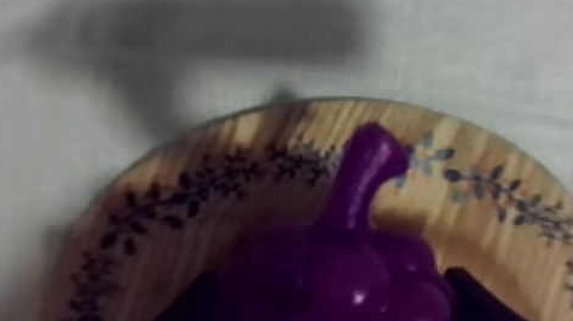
Where along the depth axis is the surface at (102, 3), counting from the camera? Give it in centimetres.
Answer: 21.4 cm
From the viewpoint of this shot, is the surface at (64, 160) under 50 cm away? Write 1 for yes and 0 for no.
Answer: 1
Work out how far the surface at (74, 41) is from the camera's viewpoint. Give it in centimetres.
Answer: 21.6 cm
Camera distance of the surface at (36, 55)? Give it in centimetres.
Answer: 21.7 cm
Camera-to-surface at (415, 1) range? Give it in centimetres.
Answer: 21.3 cm
Tell me the distance from the viewpoint to the surface at (515, 0). Give it in centimetres.
Answer: 21.3 cm
Tell me the distance from the viewpoint to the surface at (93, 90). Give it in centimetres.
Answer: 21.6 cm
How far apart are the surface at (64, 160) and the surface at (102, 3) in real space, point to point? Give it in centimetres.
Answer: 8.1 cm
